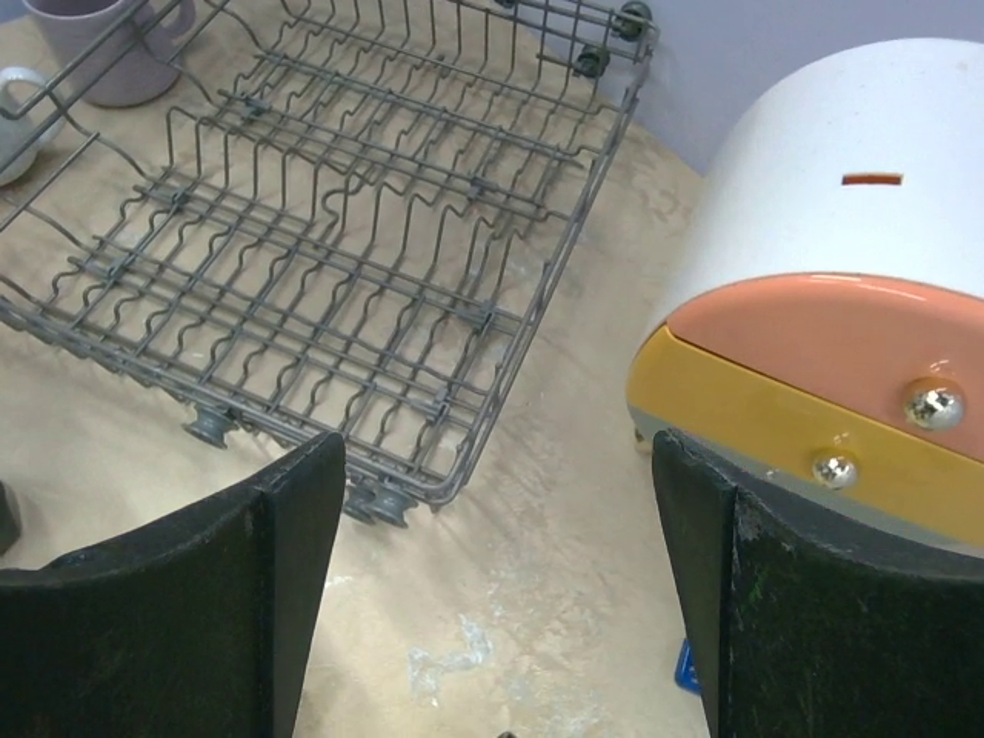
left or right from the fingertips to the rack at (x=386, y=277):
Left
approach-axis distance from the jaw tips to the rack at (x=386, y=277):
11.7 inches
